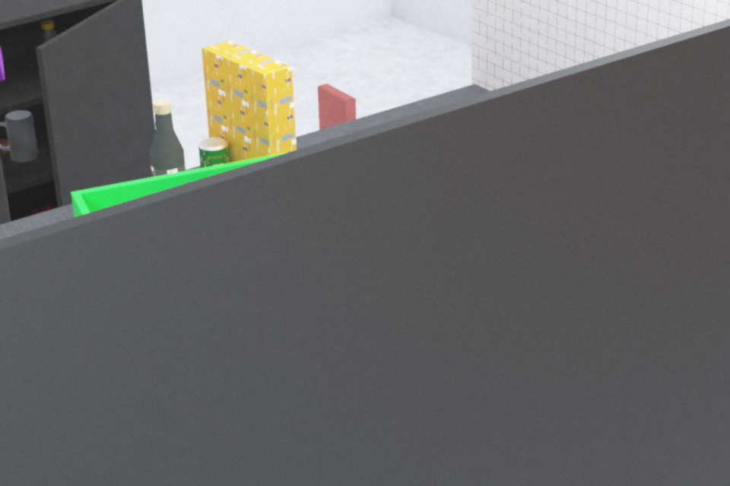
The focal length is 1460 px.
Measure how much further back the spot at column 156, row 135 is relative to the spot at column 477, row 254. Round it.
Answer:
0.7 m.
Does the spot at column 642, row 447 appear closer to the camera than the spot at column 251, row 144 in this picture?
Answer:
Yes.
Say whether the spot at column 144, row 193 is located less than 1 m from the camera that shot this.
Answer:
No.
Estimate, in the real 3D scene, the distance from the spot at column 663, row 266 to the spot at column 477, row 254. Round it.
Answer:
0.4 m.
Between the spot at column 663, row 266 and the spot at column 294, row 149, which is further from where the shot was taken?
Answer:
The spot at column 294, row 149.
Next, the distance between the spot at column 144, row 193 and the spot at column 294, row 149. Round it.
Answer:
0.3 m.
